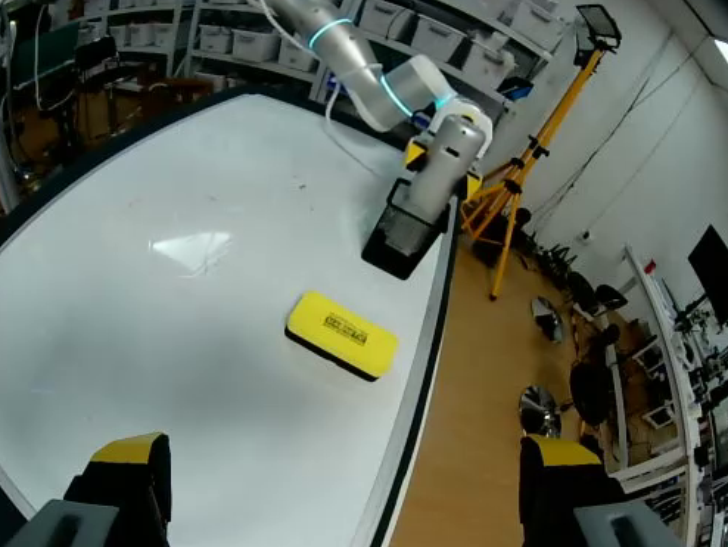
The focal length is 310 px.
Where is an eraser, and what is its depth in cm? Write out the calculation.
Position in the image: (341, 333)
Edges: (292, 308), (392, 363)
Size in pixels = sqrt((392 - 292)**2 + (363 - 308)**2) = 114 px
True size ~ 11.3 cm
Distance from the camera = focal length * true size / size in pixels = 310 * 11.3 / 114 = 30.7 cm
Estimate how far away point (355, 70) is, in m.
0.40
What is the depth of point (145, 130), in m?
0.45
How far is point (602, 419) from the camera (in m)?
0.98
